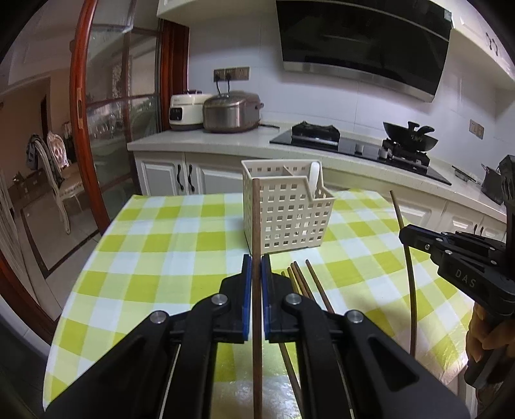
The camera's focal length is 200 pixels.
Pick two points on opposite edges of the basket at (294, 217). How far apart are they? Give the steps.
Physical size ≈ 16.1 cm
Edges: (287, 159), (290, 249)
Size in the image = √((290 − 287)² + (249 − 159)²) = 90 px
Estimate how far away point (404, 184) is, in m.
0.537
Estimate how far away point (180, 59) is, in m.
1.043
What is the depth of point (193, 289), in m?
0.274
